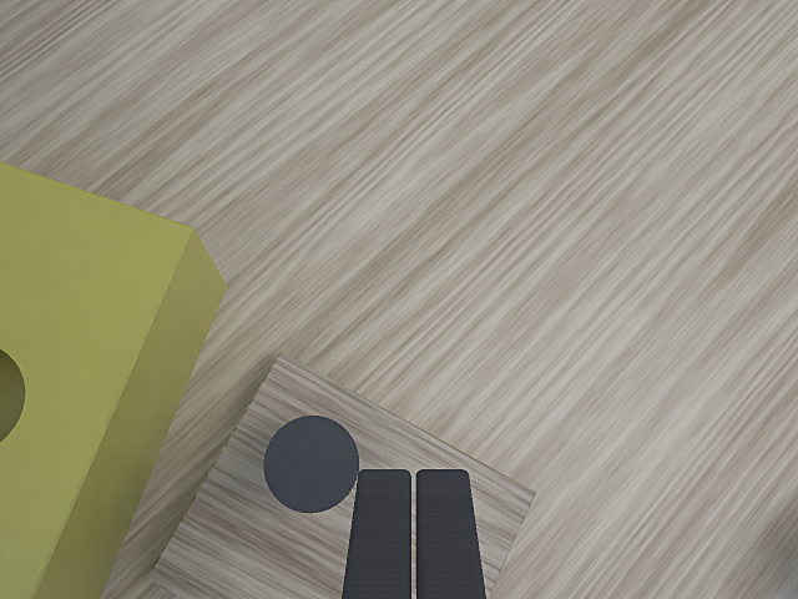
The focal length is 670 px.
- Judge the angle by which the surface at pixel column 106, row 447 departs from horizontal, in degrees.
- 90°
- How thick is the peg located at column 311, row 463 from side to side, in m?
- 0.021 m
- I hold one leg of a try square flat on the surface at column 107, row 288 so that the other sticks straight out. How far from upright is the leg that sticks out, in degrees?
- 0°
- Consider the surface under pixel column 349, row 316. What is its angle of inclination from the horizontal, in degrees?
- 0°
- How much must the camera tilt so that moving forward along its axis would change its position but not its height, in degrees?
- 75°
